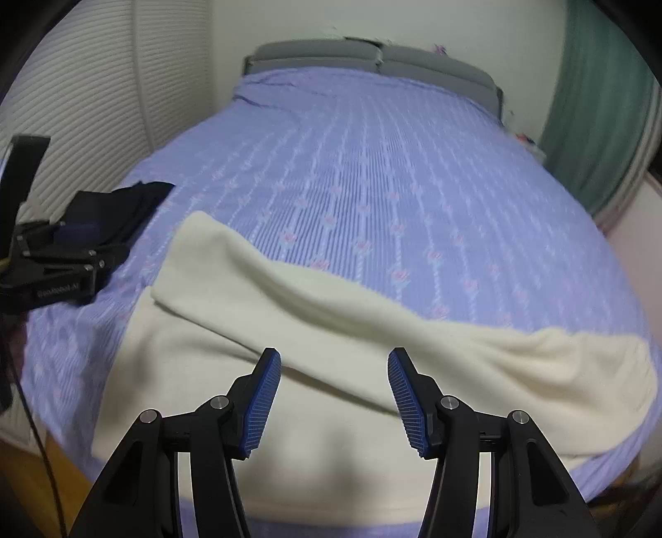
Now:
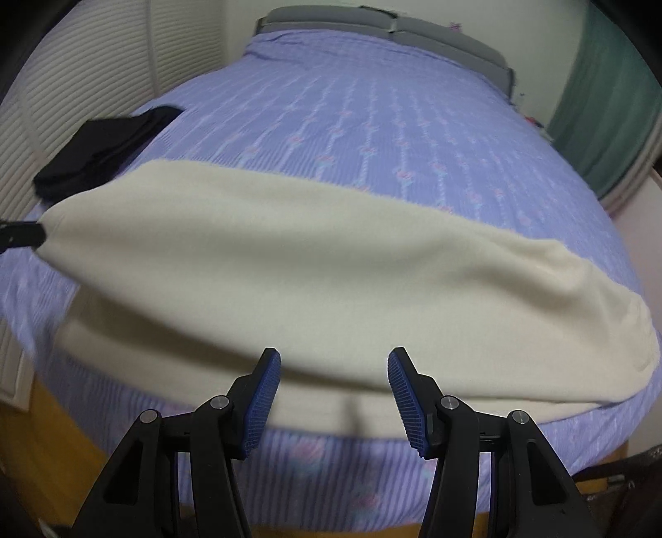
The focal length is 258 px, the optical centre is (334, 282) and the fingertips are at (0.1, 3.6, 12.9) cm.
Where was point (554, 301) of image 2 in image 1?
[550, 389]
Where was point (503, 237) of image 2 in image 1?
[499, 340]
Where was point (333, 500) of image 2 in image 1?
out of view
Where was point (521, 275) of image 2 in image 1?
[518, 372]
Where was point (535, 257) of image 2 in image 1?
[531, 352]
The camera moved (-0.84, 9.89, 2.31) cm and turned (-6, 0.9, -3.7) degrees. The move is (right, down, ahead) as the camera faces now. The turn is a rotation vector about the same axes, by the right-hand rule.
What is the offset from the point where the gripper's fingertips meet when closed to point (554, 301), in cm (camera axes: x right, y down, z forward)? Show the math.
Match in image 1: (550, 389)
Lens distortion: too large to triangulate
Estimated depth ≈ 21.2 cm
Right of the camera ≈ 25.1 cm
Down from the camera ≈ 2.2 cm
Offset = (right, down, depth) − fingertips = (25.1, 2.2, 21.2) − (0.1, 3.6, 12.9) = (25.0, -1.4, 8.3) cm
Is that point where the fingertips would close? no
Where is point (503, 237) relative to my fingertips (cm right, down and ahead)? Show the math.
Match in image 1: (499, 340)
Lens distortion: too large to triangulate
Estimated depth ≈ 23.6 cm
Right of the camera ≈ 18.6 cm
Down from the camera ≈ -5.0 cm
Offset = (right, down, depth) − fingertips = (18.6, -5.0, 23.6) − (0.1, 3.6, 12.9) = (18.5, -8.6, 10.7) cm
Is that point where the fingertips would close? no
